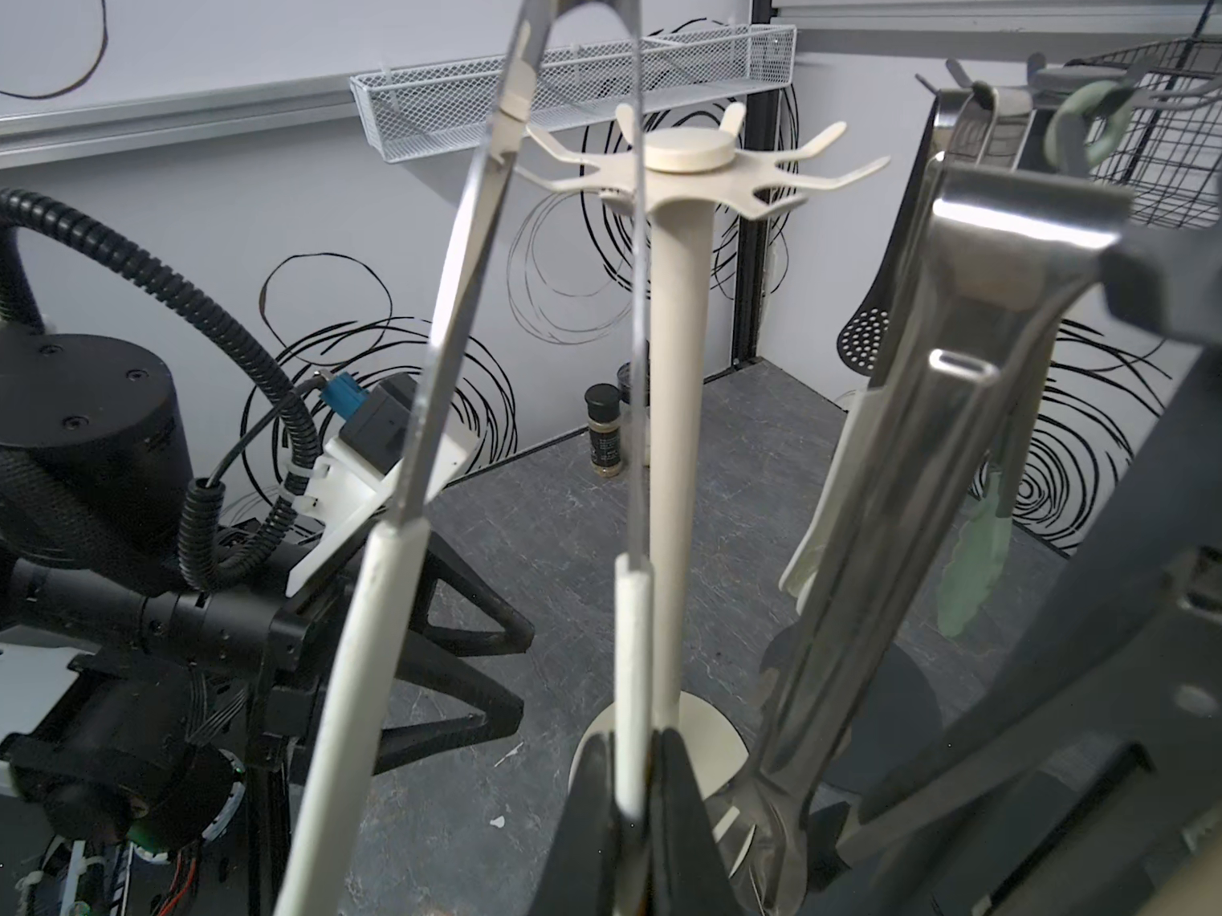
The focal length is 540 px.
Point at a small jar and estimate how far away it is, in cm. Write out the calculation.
Pixel: (600, 396)
Opposite edges: (602, 383), (605, 477)
Size in the image = sqrt((605 - 602)^2 + (477 - 383)^2) = 94 px
True size: about 11.1 cm
Distance from the camera = focal length * true size / size in the image = 540 * 11.1 / 94 = 63.8 cm
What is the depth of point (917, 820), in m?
0.14
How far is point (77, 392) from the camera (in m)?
0.18
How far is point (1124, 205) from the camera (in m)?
0.08
